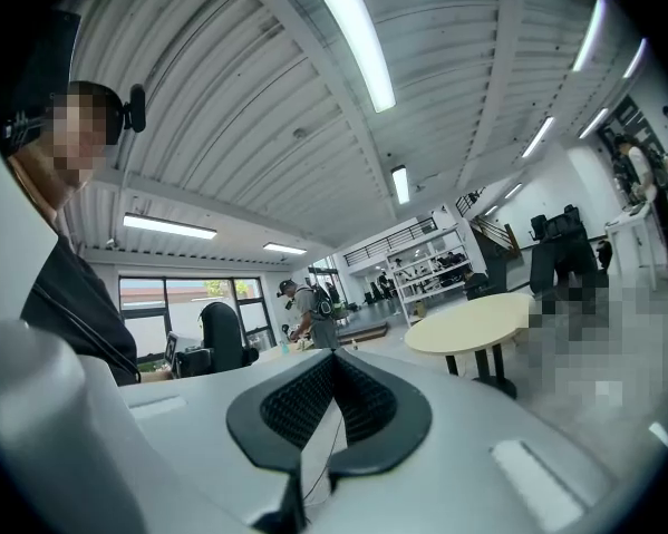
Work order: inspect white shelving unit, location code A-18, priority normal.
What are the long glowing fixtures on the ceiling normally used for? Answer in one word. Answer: Lighting
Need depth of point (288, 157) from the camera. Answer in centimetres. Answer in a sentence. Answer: Relative to the camera, point (288, 157) sits at a depth of 179 centimetres.
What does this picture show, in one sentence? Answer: A wide-angle view from behind a dark gripper shows a bright, white-walled workspace with a few people, chairs, shelving and a round table.
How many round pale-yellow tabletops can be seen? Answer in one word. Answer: One
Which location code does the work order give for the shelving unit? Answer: The location code is A-18.
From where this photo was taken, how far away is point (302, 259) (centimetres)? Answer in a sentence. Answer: From where the picture was taken, point (302, 259) is about 578 centimetres away.
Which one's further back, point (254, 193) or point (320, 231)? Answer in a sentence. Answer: Depth comparison of point (254, 193) and point (320, 231): the farther is point (320, 231).
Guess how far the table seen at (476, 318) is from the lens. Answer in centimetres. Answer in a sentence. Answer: The estimated depth of the table seen at (476, 318) from the camera is 103 centimetres.
